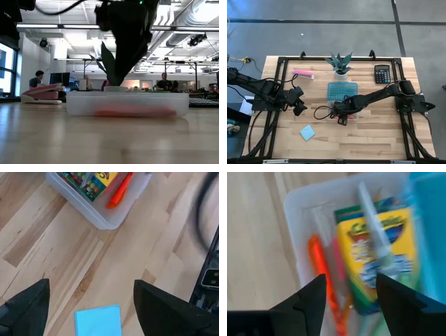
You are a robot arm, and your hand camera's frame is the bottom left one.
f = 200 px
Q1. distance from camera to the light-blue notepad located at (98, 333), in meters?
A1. 0.294 m

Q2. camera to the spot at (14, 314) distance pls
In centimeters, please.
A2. 6.1 cm

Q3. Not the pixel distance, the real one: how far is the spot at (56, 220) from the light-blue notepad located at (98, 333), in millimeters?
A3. 180 mm

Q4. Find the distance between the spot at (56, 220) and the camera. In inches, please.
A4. 10.8 in

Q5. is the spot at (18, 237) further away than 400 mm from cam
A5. No

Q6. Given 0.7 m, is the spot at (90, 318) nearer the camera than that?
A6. Yes

